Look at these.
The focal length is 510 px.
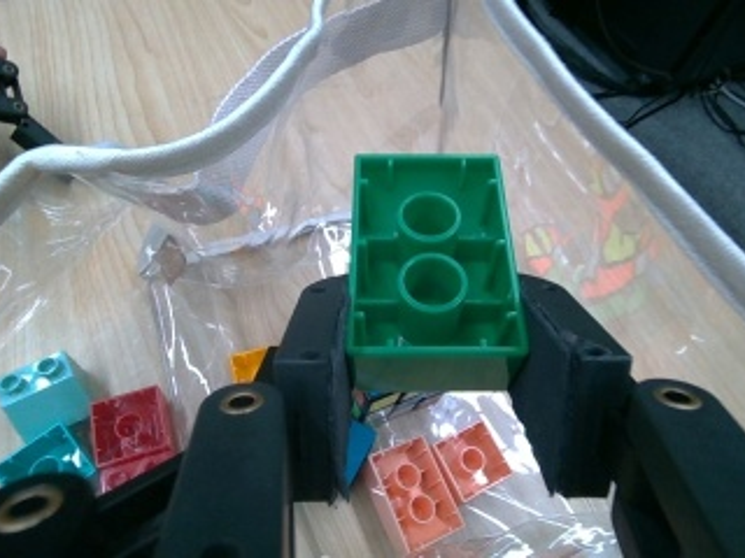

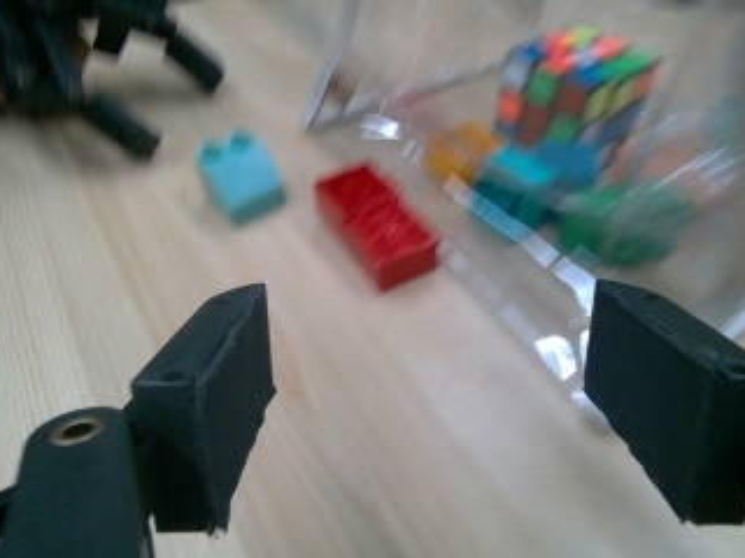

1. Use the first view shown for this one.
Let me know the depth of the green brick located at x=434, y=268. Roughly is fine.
4 inches
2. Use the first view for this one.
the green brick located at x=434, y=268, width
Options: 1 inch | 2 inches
1 inch
